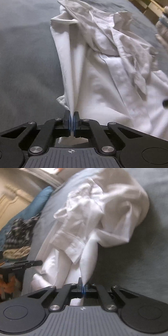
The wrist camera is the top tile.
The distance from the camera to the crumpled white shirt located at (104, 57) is 23 cm.
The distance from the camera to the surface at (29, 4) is 28 cm.
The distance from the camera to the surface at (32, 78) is 17 cm.
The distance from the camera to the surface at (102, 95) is 19 cm.
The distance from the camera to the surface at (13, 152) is 5 cm.
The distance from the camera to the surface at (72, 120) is 12 cm.
